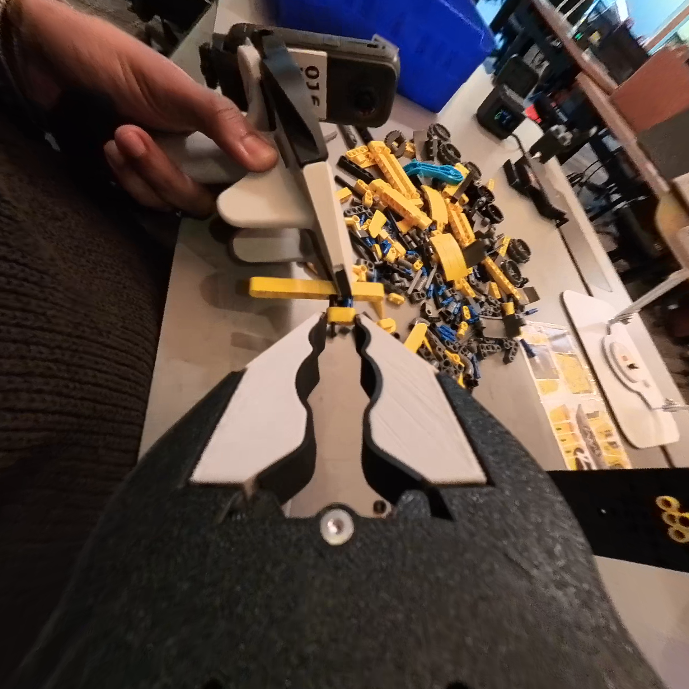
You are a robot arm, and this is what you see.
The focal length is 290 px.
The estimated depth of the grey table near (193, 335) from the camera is 17.1 centimeters.
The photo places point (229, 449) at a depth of 7.0 centimeters.
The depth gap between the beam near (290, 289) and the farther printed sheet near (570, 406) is 17.5 centimeters.
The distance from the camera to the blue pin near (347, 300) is 15.4 centimeters.
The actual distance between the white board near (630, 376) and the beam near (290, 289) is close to 49.6 centimeters.
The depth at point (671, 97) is 149.1 centimeters.
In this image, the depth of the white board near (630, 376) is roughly 39.9 centimeters.
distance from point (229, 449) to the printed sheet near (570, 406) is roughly 38.2 centimeters
